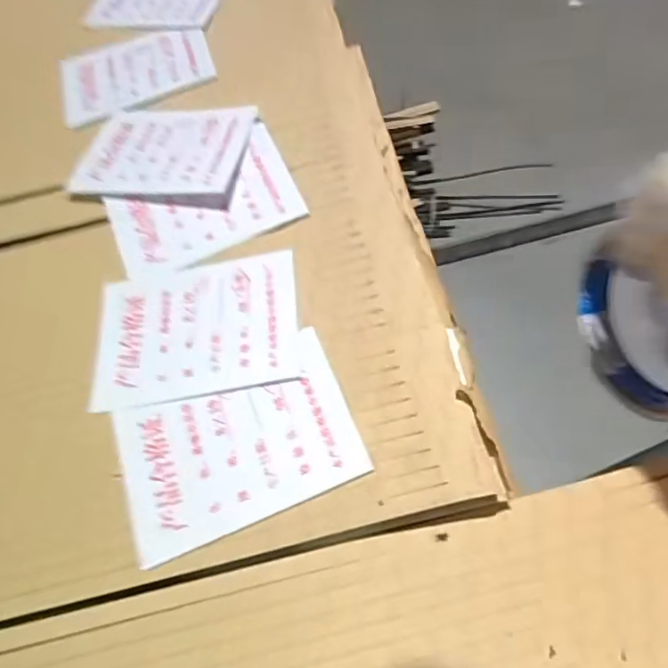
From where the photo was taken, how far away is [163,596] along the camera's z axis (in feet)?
0.77

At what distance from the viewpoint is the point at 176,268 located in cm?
30.9

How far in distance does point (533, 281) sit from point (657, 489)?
49.11 inches

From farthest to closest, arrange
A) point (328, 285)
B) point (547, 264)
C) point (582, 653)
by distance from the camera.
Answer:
point (547, 264)
point (328, 285)
point (582, 653)

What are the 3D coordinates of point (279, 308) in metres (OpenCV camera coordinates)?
(-0.028, -0.013, 0.286)

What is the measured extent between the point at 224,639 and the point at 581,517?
156 millimetres

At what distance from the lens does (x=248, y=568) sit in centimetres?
23.7

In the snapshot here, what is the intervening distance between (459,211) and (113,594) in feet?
4.69

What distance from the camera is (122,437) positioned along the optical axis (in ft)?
0.87

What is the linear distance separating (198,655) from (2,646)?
80mm

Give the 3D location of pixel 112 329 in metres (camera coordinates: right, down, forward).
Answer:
(-0.116, -0.002, 0.296)

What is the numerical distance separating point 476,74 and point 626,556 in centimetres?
229.0

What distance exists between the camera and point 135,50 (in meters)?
0.41

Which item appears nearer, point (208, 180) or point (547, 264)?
point (208, 180)

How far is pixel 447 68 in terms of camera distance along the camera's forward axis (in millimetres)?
2195

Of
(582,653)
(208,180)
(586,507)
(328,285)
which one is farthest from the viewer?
(208,180)

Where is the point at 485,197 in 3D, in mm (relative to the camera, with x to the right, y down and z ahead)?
(417, -376, 1553)

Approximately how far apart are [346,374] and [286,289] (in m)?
0.06

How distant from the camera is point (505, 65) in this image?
7.158 ft

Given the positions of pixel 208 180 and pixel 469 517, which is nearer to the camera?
pixel 469 517

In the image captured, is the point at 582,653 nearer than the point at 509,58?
Yes

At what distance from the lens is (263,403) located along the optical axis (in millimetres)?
262

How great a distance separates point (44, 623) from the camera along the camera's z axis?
0.763 feet
